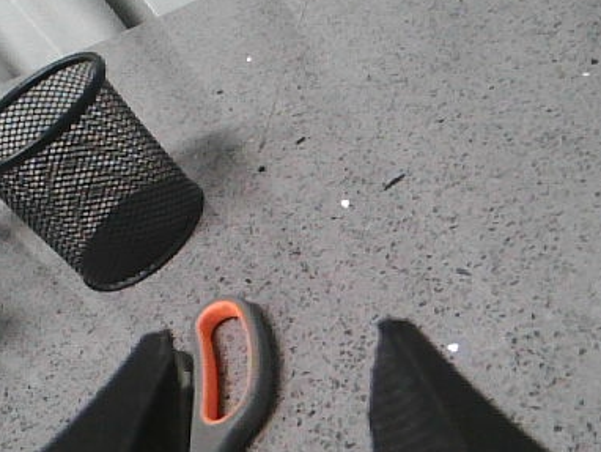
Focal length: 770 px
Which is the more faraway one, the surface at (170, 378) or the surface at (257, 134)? the surface at (257, 134)
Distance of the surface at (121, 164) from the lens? 39.0cm
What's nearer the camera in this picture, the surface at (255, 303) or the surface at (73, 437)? the surface at (73, 437)
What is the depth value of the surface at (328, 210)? 36.7cm
